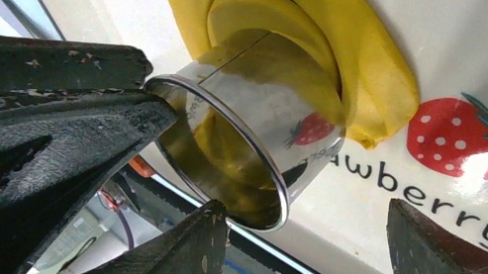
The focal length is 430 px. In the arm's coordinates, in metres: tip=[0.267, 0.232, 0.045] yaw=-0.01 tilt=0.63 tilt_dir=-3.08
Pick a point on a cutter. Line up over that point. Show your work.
Cutter: pixel (266, 129)
Spot straight below the gripper: (353, 149)
Gap right in the image ≈ -0.007 m
Gap up in the image ≈ 0.043 m
Image right, in the arm's axes = (cos(yaw), sin(yaw)) = (cos(-0.01), sin(-0.01)) = (1.000, -0.010)
Image up, in the arm's axes = (-sin(yaw), cos(yaw)) = (0.010, 1.000)
Move = gap right · image right + gap up · image up = -0.007 · (1.000, -0.010) + 0.043 · (0.010, 1.000) = (-0.007, 0.043) m
Target = tip + move = (0.267, 0.232) + (-0.007, 0.043) = (0.260, 0.275) m
Length of the move = √((-0.007)² + 0.043²) = 0.044 m
Lined up already (within 0.02 m)? 0.044 ≥ 0.02, so no
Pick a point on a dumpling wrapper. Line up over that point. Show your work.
Dumpling wrapper: pixel (266, 16)
Spot straight below the gripper: (353, 149)
Gap right in the image ≈ -0.031 m
Gap up in the image ≈ 0.052 m
Image right, in the arm's axes = (cos(yaw), sin(yaw)) = (cos(-0.01), sin(-0.01)) = (1.000, -0.010)
Image up, in the arm's axes = (-sin(yaw), cos(yaw)) = (0.010, 1.000)
Move = gap right · image right + gap up · image up = -0.031 · (1.000, -0.010) + 0.052 · (0.010, 1.000) = (-0.030, 0.052) m
Target = tip + move = (0.267, 0.232) + (-0.030, 0.052) = (0.237, 0.284) m
Length of the move = √((-0.030)² + 0.052²) = 0.060 m
Lined up already (within 0.02 m)? 0.060 ≥ 0.02, so no
